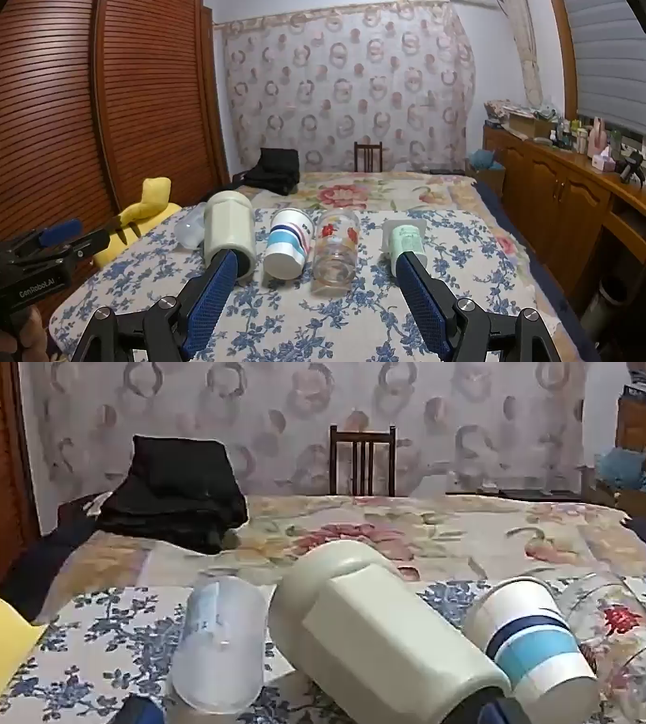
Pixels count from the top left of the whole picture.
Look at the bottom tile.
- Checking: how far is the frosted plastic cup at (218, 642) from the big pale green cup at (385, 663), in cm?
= 10.1
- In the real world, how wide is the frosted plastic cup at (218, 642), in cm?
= 5.1
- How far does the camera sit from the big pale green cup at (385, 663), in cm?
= 28.2
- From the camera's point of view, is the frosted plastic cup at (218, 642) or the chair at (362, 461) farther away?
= chair
